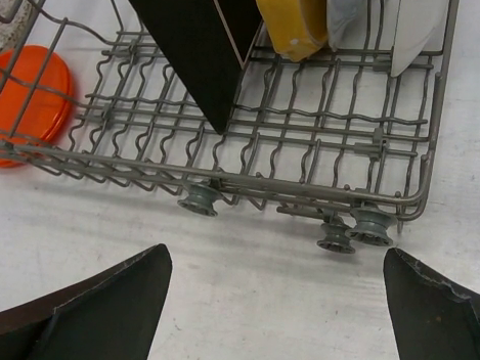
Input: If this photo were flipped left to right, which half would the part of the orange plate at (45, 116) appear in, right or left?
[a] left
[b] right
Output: b
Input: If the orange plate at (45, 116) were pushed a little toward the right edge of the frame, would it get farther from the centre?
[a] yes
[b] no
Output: b
